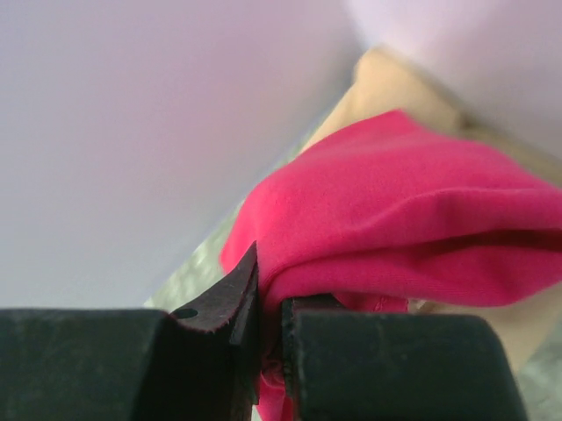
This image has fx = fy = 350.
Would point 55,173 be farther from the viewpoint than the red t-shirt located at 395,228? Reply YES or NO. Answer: YES
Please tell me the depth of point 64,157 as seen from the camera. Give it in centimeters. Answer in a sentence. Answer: Point 64,157 is at a depth of 23.4 cm.
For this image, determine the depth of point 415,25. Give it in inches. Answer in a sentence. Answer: The z-distance from the camera to point 415,25 is 9.4 in.
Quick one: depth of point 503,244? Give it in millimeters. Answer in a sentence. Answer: Point 503,244 is at a depth of 124 mm.
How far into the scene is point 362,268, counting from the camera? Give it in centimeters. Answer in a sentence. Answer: Point 362,268 appears at a camera distance of 9.7 cm.
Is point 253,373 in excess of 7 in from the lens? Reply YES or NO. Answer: NO
